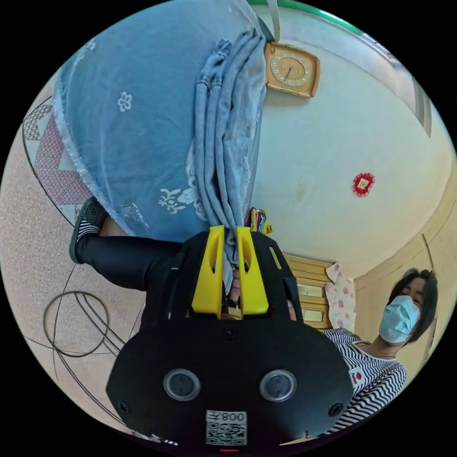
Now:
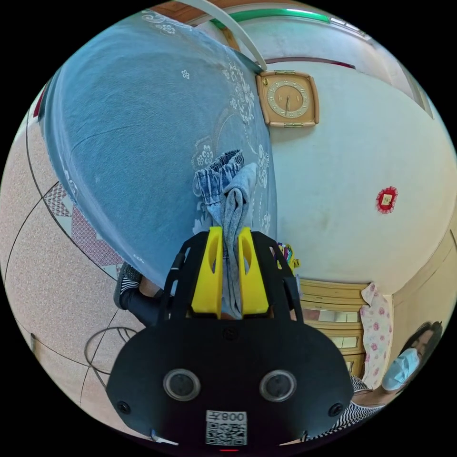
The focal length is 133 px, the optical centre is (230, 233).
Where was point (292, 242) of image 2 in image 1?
[266, 207]
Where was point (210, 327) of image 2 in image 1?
on the gripper
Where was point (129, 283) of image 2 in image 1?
[87, 227]
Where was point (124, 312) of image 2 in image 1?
[82, 271]
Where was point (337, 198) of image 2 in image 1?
[316, 171]
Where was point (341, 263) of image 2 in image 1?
[310, 238]
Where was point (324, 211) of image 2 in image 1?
[302, 181]
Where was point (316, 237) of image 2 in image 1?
[290, 207]
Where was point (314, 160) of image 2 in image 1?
[302, 130]
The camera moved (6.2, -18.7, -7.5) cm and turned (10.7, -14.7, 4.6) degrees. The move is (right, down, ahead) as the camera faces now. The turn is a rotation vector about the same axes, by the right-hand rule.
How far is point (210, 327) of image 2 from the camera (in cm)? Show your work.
Match in image 1: it moves with the camera, so can't triangulate
Estimated depth ≈ 4.9 cm
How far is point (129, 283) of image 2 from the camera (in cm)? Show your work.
Match in image 1: (87, 227)
Lens distortion: too large to triangulate
Estimated depth ≈ 61.5 cm
